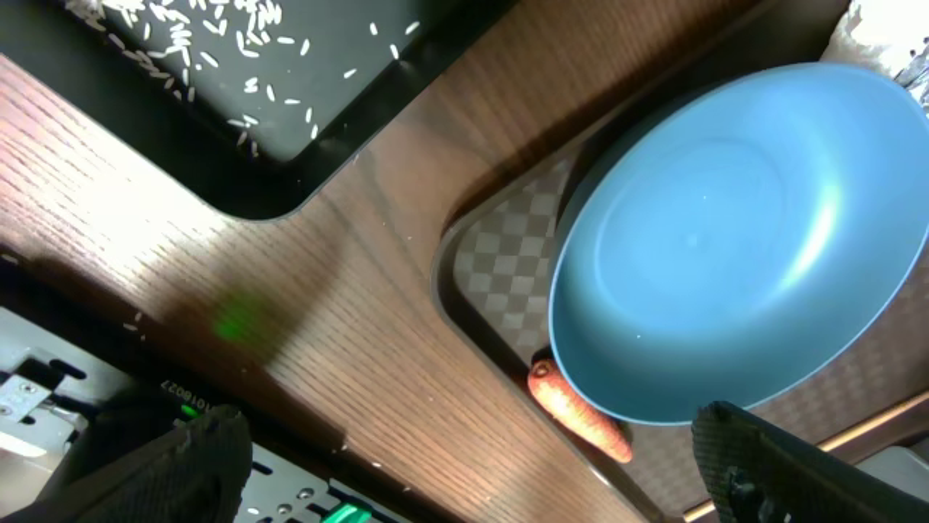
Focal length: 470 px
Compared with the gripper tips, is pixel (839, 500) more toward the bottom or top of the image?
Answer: bottom
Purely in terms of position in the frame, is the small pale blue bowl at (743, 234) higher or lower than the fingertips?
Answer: higher
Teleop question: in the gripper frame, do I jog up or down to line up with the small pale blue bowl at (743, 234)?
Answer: down
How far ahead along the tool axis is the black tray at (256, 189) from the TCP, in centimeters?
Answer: 12.0 centimeters
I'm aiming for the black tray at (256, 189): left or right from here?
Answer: left
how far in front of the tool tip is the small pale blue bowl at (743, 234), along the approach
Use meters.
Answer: 0.181 meters
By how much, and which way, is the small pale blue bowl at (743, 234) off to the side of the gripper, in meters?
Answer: 0.161 meters to the right
